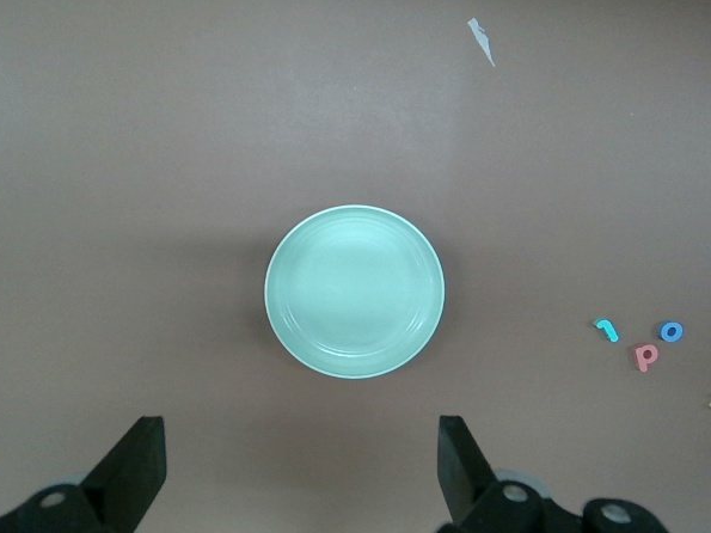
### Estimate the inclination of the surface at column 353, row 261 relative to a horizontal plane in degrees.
1°.

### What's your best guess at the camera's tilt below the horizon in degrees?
78°.

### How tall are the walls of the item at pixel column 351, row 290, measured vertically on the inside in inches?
0.8 inches.

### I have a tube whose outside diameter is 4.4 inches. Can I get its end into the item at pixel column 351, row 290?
Yes.

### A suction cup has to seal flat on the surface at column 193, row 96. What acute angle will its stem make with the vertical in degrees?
0°.

